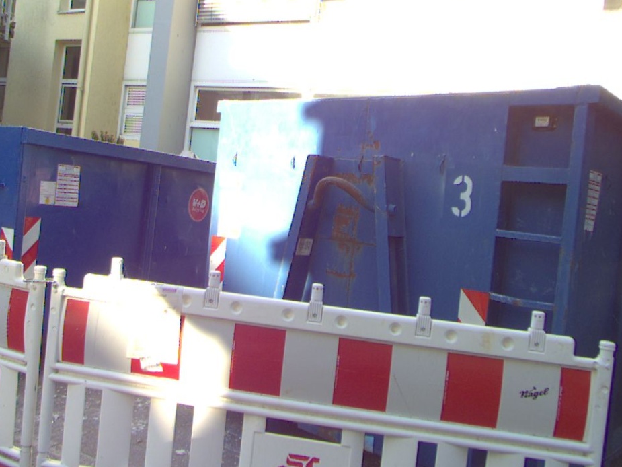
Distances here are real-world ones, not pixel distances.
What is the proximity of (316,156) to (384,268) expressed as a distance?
0.87 metres

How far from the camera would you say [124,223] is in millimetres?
5163

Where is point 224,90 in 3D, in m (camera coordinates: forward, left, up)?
(11.83, 1.58, 2.49)

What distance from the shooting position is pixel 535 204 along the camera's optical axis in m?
3.42

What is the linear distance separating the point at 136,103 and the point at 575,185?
10.7 metres

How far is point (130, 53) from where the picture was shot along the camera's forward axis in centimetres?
1260

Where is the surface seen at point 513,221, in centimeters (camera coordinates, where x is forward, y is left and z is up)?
(347, -101, 6)

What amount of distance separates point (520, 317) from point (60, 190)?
10.3 ft

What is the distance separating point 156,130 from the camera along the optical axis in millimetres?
11360

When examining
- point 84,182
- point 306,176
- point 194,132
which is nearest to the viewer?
point 306,176

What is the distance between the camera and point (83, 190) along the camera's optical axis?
15.6 feet

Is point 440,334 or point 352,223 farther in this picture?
point 352,223

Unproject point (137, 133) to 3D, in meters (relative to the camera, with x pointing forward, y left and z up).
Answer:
(12.60, 3.39, 1.87)

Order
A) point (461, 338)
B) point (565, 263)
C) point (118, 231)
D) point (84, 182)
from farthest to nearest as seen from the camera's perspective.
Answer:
point (118, 231)
point (84, 182)
point (461, 338)
point (565, 263)

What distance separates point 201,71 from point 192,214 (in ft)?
22.0

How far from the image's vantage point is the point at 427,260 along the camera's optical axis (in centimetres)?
358

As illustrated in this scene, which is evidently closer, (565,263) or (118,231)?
(565,263)

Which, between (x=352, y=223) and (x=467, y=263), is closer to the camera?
(x=467, y=263)

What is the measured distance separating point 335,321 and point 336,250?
395 mm

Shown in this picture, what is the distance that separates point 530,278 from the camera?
11.2 ft

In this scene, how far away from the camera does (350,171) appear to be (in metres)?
3.87

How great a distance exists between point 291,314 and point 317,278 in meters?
0.26

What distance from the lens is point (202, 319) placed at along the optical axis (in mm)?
6331
